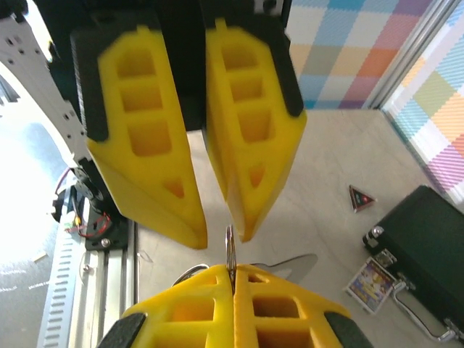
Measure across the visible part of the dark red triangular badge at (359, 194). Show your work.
Real size ≈ 5.1 cm
Edges: (355, 187), (366, 207)
Size in pixels = √((366 − 355)² + (207 − 187)²) = 23 px
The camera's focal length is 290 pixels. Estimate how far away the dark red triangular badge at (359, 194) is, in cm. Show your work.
Distance from the camera = focal length × real size ÷ size in pixels = 290 × 5.1 ÷ 23 = 64.3 cm
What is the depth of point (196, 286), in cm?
7.7
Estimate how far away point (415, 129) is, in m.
0.786
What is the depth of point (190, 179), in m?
0.075
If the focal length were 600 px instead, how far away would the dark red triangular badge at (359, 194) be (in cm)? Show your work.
Distance from the camera = focal length × real size ÷ size in pixels = 600 × 5.1 ÷ 23 = 133.0 cm
